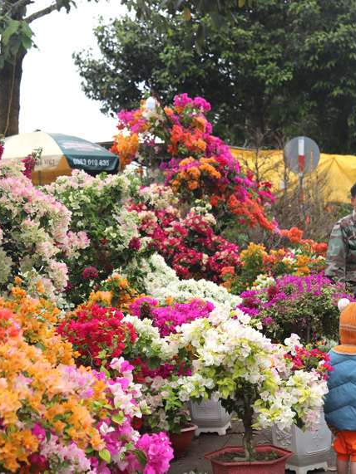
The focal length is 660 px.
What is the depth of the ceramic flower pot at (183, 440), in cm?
469.1
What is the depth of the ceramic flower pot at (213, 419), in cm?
520.3
